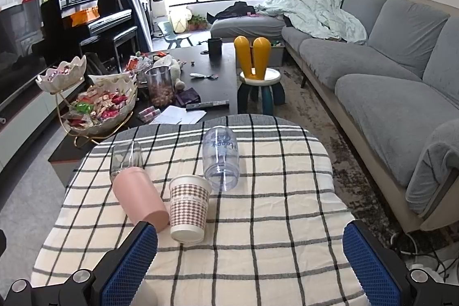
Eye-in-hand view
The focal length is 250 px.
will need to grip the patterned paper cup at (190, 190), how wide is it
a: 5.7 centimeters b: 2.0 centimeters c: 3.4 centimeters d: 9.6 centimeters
a
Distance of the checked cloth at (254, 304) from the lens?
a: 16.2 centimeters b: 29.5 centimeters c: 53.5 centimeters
b
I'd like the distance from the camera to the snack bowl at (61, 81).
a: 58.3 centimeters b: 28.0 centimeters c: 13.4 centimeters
a
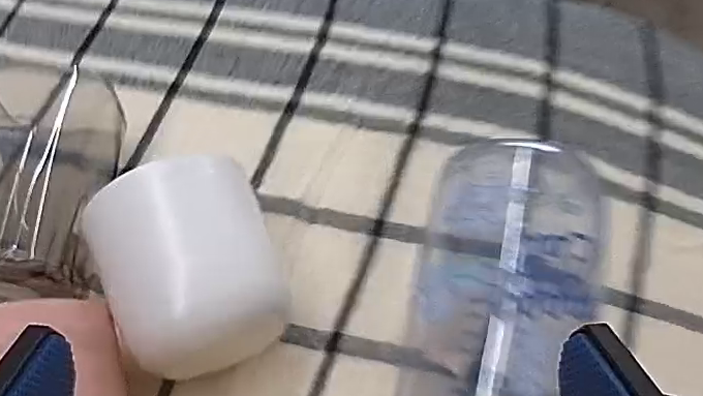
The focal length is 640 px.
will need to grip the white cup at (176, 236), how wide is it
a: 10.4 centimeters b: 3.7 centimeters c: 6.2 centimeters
c
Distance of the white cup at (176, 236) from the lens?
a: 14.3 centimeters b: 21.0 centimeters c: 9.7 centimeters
b
